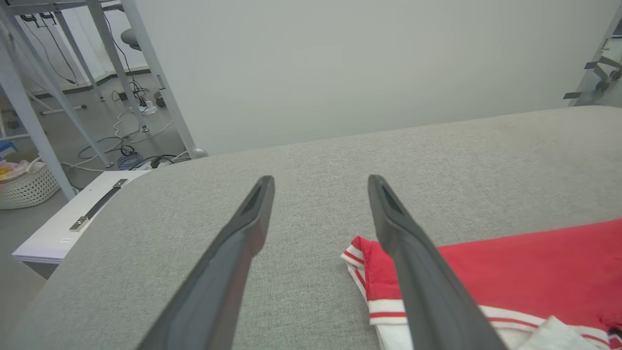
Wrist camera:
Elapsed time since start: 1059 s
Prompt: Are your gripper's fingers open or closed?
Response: Open

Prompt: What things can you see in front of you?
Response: I can see my two gripper fingers, a red cloth item with white striped trim, a white basket, some cables and metal frame legs.

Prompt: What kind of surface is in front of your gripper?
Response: It is a broad, grey, textured surface with a plain pale panel behind it.

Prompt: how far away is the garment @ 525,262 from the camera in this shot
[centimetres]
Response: I'd estimate 21.0 centimetres.

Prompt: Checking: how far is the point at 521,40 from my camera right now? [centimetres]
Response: The depth is 58.2 centimetres.

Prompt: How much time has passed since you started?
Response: 1059 seconds

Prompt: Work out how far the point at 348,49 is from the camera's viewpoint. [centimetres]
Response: 56.5 centimetres.

